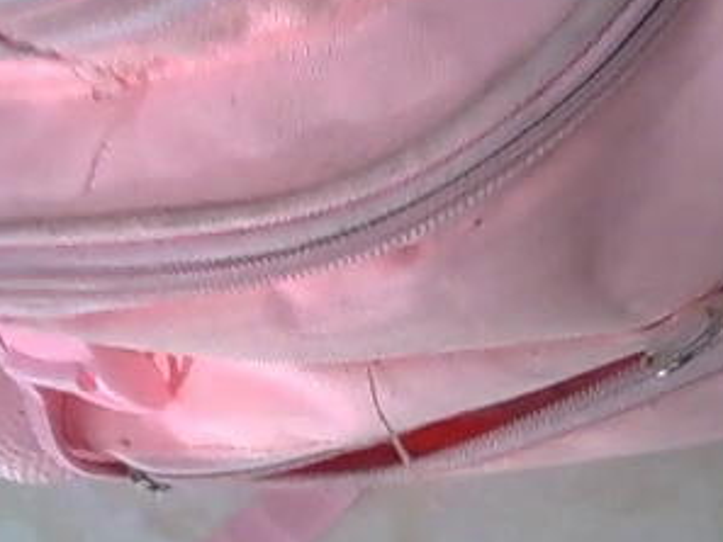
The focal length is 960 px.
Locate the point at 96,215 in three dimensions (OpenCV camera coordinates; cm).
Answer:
(-4.4, -0.9, 16.3)

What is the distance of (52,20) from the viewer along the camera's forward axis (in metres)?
0.139

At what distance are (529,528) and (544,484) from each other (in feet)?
0.041

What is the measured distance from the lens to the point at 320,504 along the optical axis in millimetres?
288

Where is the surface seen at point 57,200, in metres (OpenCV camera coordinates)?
(-0.052, -0.012, 0.168)

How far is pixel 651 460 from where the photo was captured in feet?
0.785

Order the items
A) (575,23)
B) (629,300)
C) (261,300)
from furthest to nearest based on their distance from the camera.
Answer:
1. (261,300)
2. (629,300)
3. (575,23)

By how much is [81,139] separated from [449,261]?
0.068 m

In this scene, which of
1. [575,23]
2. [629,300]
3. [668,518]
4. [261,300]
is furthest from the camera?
[668,518]

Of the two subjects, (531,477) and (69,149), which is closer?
(69,149)

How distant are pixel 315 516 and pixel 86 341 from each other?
123mm

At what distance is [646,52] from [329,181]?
0.150ft

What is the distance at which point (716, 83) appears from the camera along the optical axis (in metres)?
0.125

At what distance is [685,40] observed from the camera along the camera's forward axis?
0.402 ft

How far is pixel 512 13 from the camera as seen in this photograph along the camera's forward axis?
119 mm

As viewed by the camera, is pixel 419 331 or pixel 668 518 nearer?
pixel 419 331

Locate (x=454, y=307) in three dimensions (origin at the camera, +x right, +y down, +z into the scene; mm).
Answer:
(14, 6, 143)

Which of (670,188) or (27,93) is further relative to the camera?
(27,93)

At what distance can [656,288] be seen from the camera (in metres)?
0.136

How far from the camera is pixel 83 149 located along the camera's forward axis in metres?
0.163

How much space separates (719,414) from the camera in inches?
8.60

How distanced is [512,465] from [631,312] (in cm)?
12.7

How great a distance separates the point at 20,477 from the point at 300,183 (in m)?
0.155
